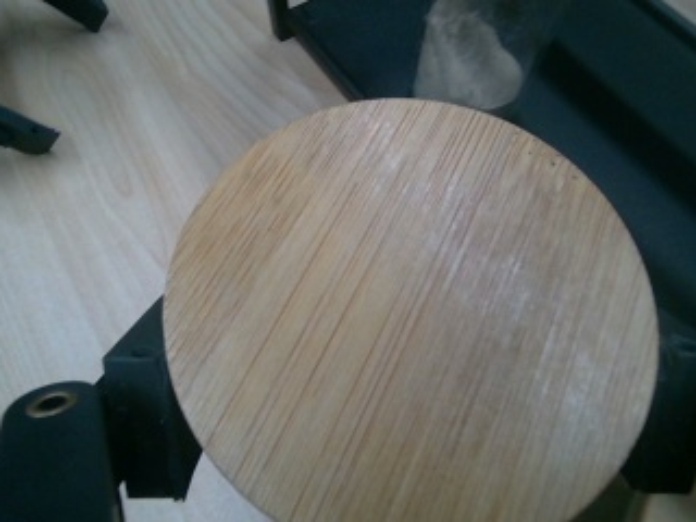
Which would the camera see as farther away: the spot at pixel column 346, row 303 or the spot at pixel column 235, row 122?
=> The spot at pixel column 235, row 122
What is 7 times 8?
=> It's 56.
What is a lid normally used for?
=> A lid is normally used to cover and close a container.
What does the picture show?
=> A round piece with a striped wood grain is seen close up among black parts, with a pale wood-grain surface below.
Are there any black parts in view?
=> Yes, there are several.
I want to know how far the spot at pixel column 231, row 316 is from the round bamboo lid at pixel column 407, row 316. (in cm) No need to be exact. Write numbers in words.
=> Two centimetres
